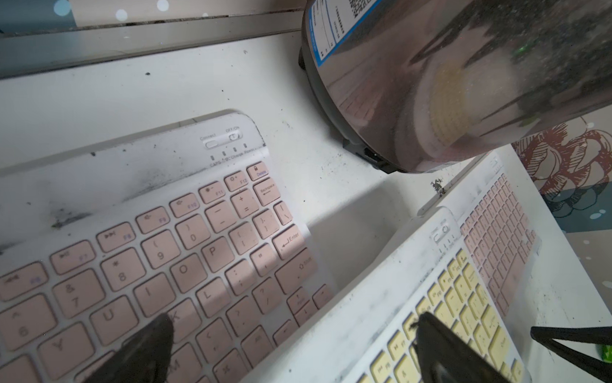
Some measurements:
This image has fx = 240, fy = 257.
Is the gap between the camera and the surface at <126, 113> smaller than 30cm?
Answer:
yes
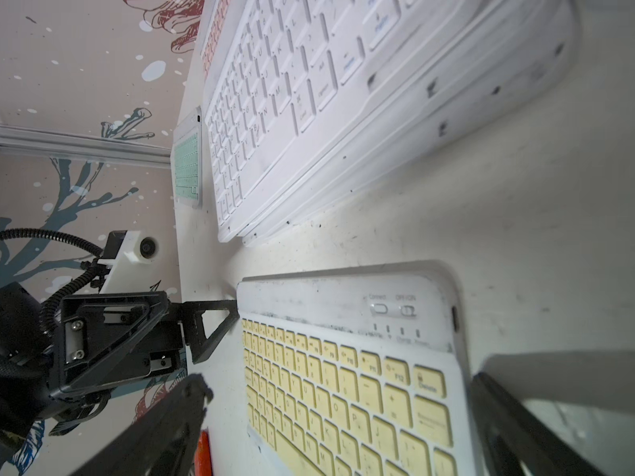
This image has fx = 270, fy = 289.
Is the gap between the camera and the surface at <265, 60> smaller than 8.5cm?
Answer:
no
